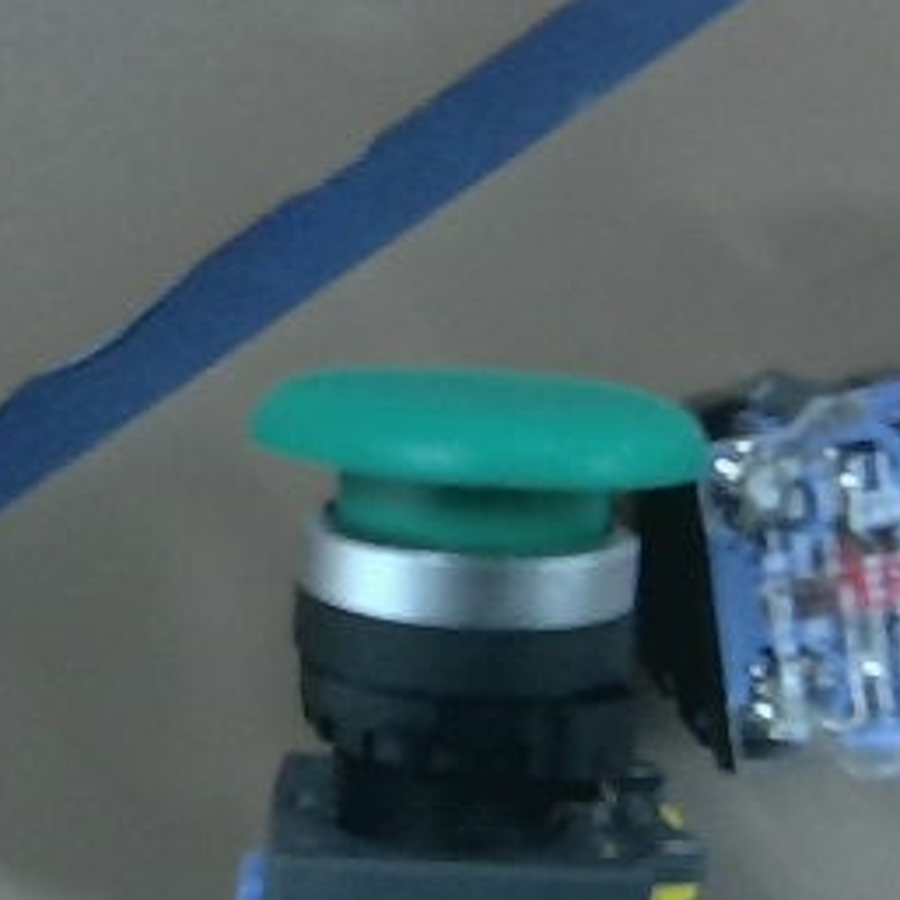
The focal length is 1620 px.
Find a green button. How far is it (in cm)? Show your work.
Pixel: (457, 460)
Endpoints: (291, 456), (700, 470)
Size in the image = sqrt((700 - 291)^2 + (470 - 456)^2) = 409 px
Real size ≈ 3.4 cm
Distance from the camera = focal length * real size / size in the image = 1620 * 3.4 / 409 = 13.5 cm
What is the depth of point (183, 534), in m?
0.18
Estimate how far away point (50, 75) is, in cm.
16.8
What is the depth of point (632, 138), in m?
0.17
